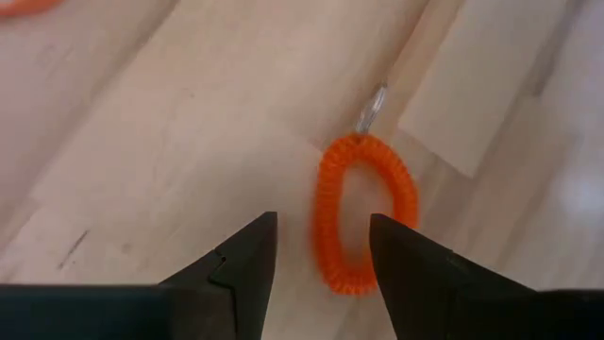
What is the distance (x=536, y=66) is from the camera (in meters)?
0.142

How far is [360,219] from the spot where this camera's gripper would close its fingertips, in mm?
15

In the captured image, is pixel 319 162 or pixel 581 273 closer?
pixel 319 162

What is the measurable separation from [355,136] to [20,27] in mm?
116

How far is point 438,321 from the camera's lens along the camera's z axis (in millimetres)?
64

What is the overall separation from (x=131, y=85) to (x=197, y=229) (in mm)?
54

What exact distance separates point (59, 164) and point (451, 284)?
0.381 ft

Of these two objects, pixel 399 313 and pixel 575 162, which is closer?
pixel 399 313

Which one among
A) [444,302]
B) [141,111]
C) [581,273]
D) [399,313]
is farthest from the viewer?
[581,273]

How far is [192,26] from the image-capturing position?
109 millimetres

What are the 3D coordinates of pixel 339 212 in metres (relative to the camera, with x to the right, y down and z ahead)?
(0.015, 0.015, 0.115)

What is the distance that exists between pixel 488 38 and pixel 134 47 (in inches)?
5.79

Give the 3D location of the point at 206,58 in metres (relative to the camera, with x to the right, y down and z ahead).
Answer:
(-0.034, -0.041, 0.110)

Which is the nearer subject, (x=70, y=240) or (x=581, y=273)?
(x=70, y=240)

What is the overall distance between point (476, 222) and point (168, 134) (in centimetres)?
12.8

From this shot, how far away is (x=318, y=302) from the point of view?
0.370 ft

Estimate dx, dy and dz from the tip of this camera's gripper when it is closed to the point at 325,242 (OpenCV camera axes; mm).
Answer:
(-1, 7, 0)

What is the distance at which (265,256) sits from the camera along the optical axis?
0.086m

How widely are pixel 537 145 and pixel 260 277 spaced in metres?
0.139

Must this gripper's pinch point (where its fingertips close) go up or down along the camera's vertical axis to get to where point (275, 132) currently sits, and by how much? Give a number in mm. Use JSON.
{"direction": "up", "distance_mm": 33}

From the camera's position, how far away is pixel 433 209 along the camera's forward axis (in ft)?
0.412

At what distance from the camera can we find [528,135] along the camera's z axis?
0.455ft

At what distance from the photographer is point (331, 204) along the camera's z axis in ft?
0.363

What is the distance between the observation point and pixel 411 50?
12.8cm

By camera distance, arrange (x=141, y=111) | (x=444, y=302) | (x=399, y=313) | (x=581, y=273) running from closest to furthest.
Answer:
1. (x=444, y=302)
2. (x=399, y=313)
3. (x=141, y=111)
4. (x=581, y=273)

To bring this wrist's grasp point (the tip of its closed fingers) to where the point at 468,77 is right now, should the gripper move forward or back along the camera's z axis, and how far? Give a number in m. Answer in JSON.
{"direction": "forward", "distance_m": 0.024}

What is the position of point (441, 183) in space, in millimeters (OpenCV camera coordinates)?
(59, 5, 127)
